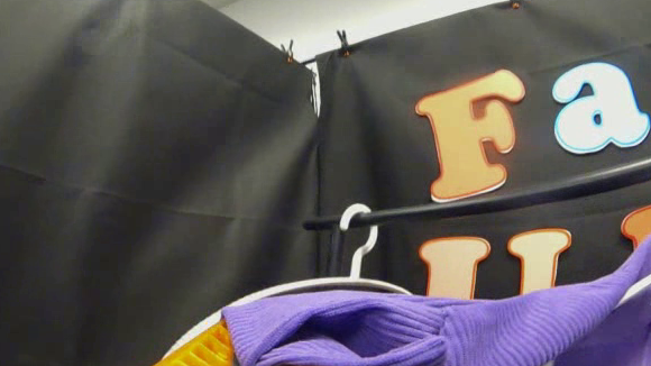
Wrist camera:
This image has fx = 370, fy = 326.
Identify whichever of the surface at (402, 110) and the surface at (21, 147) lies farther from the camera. surface at (402, 110)
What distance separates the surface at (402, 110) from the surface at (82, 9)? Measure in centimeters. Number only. 84.1
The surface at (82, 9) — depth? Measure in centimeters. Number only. 56.2
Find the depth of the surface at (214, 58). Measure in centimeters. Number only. 85.2
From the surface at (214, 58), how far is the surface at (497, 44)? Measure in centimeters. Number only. 76.1
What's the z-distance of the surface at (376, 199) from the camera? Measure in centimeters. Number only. 88.4
